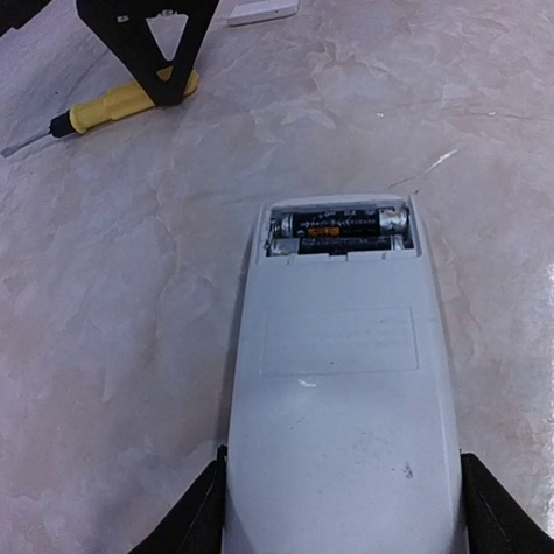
Which way in the image would the remote control at column 341, row 378 need to slide to cover the screwdriver at column 119, row 102, right or left?
Answer:
Left
If the remote control at column 341, row 378 were pushed straight toward the screwdriver at column 119, row 102, which way would it move from the camera's view, left or right?
Answer:
Left
